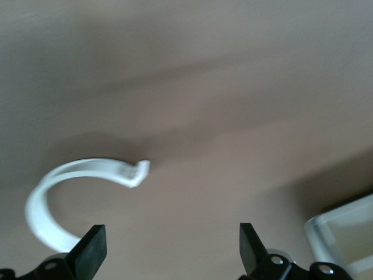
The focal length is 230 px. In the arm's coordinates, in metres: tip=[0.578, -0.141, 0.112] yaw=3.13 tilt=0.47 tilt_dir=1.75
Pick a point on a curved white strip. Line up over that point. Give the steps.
Curved white strip: pixel (39, 205)
Where the gripper would land: (168, 142)
Error right in the image ≈ -0.166 m
Error up in the image ≈ -0.072 m
Image right, in the arm's axes = (cos(yaw), sin(yaw)) = (cos(3.13), sin(3.13)) = (-1.000, 0.012)
Image up, in the arm's axes = (-sin(yaw), cos(yaw)) = (-0.012, -1.000)
Move = error right * image right + error up * image up = -0.166 * (-1.000, 0.012) + (-0.072) * (-0.012, -1.000) = (0.167, 0.070) m
New position = tip + move = (0.578, -0.141) + (0.167, 0.070) = (0.745, -0.071) m
Length of the move = sqrt(0.167^2 + 0.070^2) = 0.181 m
Lined up before moving (within 0.02 m)? 0.181 >= 0.02, so no
